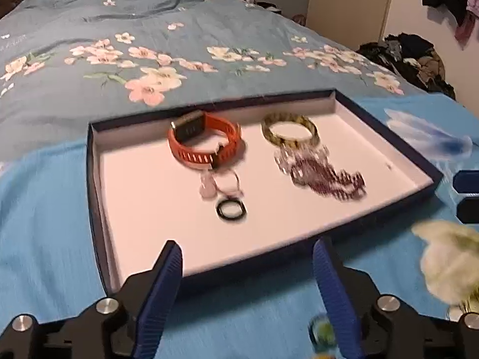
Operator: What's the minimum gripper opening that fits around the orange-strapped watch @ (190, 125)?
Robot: 6.7cm
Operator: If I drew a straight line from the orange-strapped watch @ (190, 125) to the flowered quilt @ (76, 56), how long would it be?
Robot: 47.4cm
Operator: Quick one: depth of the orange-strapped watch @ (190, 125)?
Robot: 29.7cm
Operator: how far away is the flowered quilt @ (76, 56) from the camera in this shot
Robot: 57.5cm
